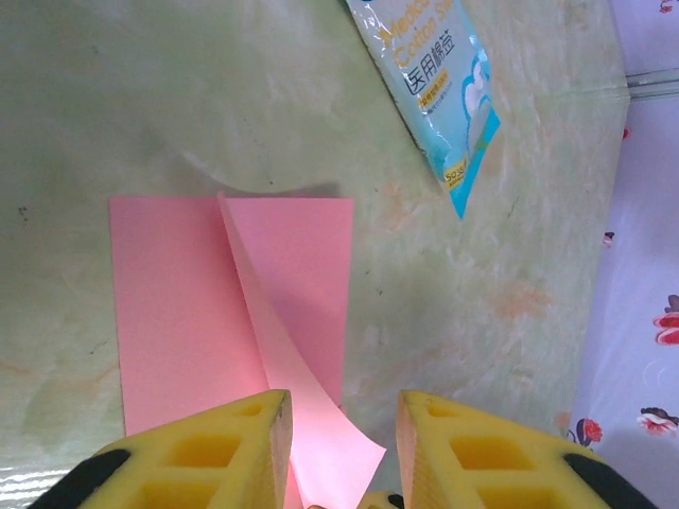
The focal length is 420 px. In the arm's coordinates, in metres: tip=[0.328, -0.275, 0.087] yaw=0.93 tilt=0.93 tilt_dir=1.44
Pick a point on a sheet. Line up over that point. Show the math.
Sheet: pixel (179, 308)
Spot straight below the gripper: (185, 324)
Offset right in the image ≈ -0.002 m
Offset up in the image ≈ 0.006 m
Image right, in the arm's axes = (cos(yaw), sin(yaw)) = (cos(0.93), sin(0.93)) = (0.598, 0.802)
Image up, in the arm's axes = (-sin(yaw), cos(yaw)) = (-0.802, 0.598)
Move = offset right × image right + offset up × image up = -0.002 × (0.598, 0.802) + 0.006 × (-0.802, 0.598) = (-0.006, 0.002) m
Target = tip + move = (0.328, -0.275) + (-0.006, 0.002) = (0.322, -0.273) m
Distance to move = √((-0.006)² + 0.002²) = 0.006 m
Lined up already (within 0.02 m)? 0.006 < 0.02, so yes
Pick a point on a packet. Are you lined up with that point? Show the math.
Packet: pixel (434, 85)
Spot straight below the gripper: (185, 324)
Offset right in the image ≈ 0.117 m
Offset up in the image ≈ 0.100 m
Image right, in the arm's axes = (cos(yaw), sin(yaw)) = (cos(0.93), sin(0.93)) = (0.598, 0.802)
Image up, in the arm's axes = (-sin(yaw), cos(yaw)) = (-0.802, 0.598)
Move = offset right × image right + offset up × image up = 0.117 × (0.598, 0.802) + 0.100 × (-0.802, 0.598) = (-0.010, 0.154) m
Target = tip + move = (0.328, -0.275) + (-0.010, 0.154) = (0.318, -0.121) m
Distance to move = √((-0.010)² + 0.154²) = 0.154 m
Lined up (within 0.02 m)? 0.154 ≥ 0.02, so no
